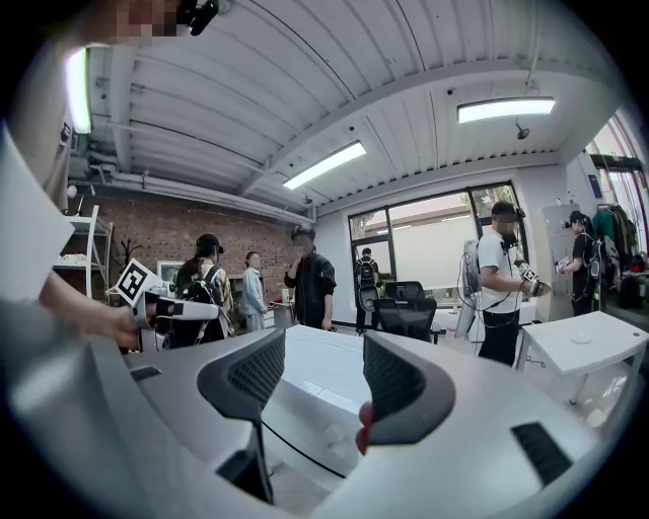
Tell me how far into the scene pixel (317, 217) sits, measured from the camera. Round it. approx. 4.0 metres
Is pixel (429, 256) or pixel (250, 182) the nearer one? pixel (250, 182)
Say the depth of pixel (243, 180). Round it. approx. 2.4 metres
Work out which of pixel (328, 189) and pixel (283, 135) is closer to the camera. pixel (283, 135)
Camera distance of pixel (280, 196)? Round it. approx. 3.1 metres
